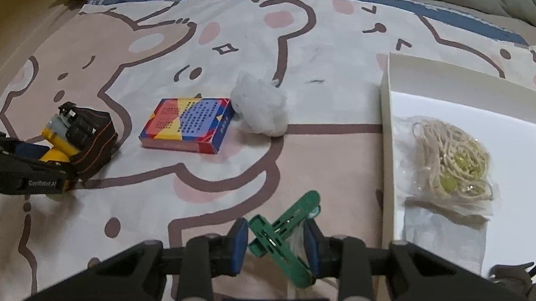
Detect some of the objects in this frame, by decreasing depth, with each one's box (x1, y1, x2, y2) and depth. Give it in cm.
colorful card box: [139, 98, 234, 153]; 26.2 cm
crumpled white plastic bag: [230, 72, 288, 137]; 23.7 cm
beige string bundle: [413, 118, 493, 201]; 20.3 cm
clear plastic packet: [393, 117, 496, 216]; 20.2 cm

